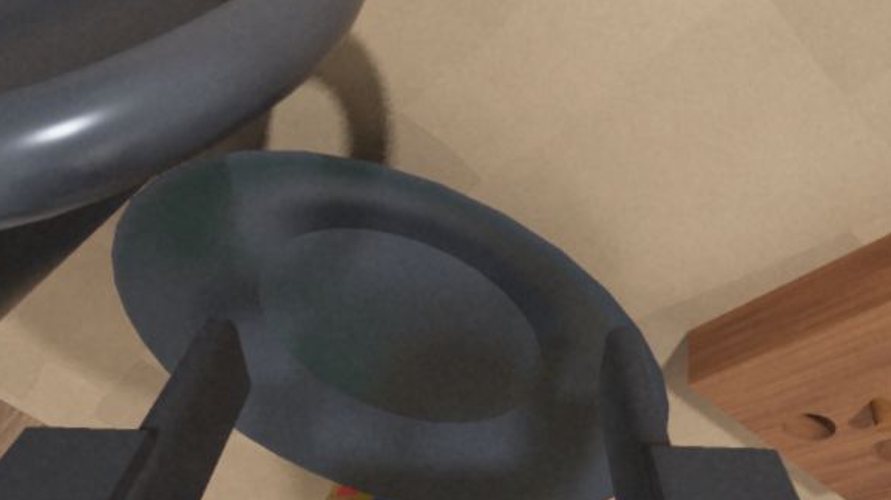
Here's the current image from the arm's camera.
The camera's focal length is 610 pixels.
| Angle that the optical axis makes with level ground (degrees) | 43 |
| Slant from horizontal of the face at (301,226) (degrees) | 26 |
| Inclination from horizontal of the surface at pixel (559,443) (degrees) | 27 |
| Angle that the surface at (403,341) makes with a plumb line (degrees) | 90 |
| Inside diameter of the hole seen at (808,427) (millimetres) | 11 |
